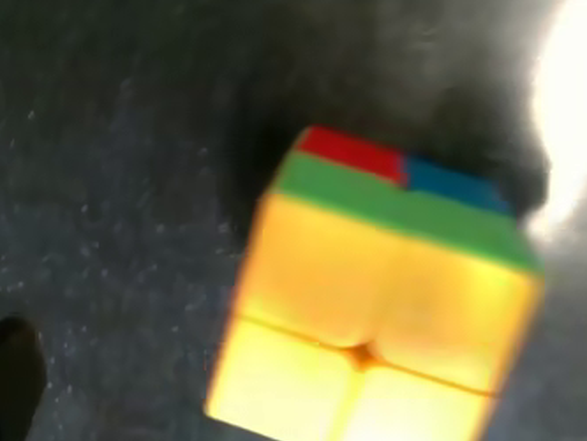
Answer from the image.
If I add a logo on one half, which half keeps it off the colourful cube at column 392, row 283, right or left? left
After img = np.fliplr(img), which side of the colourful cube at column 392, row 283 is the yellow block at column 281, row 380 on, left or right? right
Reading the picture as a north-up map, is the colourful cube at column 392, row 283 further north than the yellow block at column 281, row 380? yes
